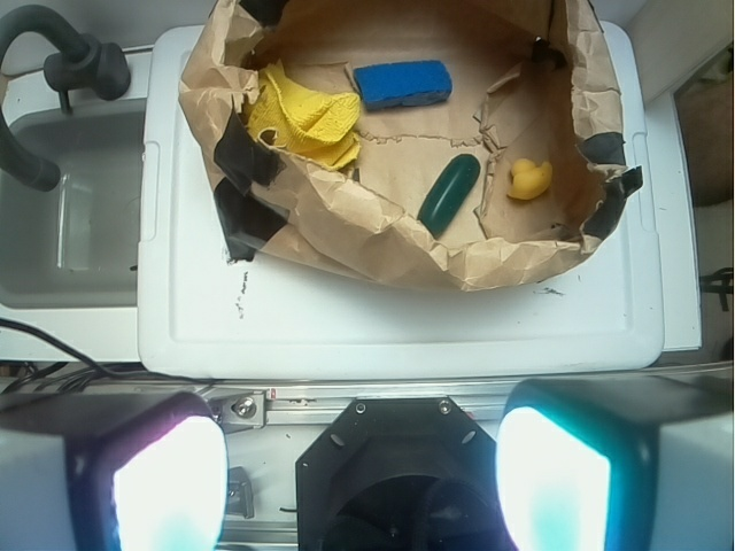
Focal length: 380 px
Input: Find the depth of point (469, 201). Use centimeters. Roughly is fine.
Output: 30 centimeters
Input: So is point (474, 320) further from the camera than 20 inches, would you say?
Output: No
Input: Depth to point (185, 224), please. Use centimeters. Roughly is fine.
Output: 30 centimeters
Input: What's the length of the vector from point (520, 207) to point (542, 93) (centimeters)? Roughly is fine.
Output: 10 centimeters
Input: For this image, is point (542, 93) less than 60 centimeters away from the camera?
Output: Yes
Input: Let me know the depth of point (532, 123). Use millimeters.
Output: 295 millimeters
